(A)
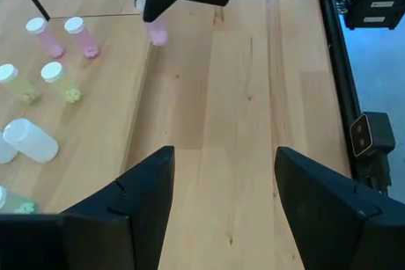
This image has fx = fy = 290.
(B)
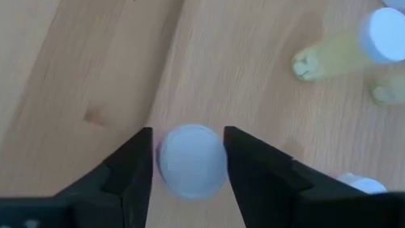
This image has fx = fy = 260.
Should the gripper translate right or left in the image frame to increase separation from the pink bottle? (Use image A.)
right
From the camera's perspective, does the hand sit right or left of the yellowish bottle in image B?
left
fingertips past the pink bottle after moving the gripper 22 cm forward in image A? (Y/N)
N
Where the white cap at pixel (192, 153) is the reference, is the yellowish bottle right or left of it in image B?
right
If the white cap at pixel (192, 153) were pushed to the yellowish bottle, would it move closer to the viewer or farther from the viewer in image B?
farther
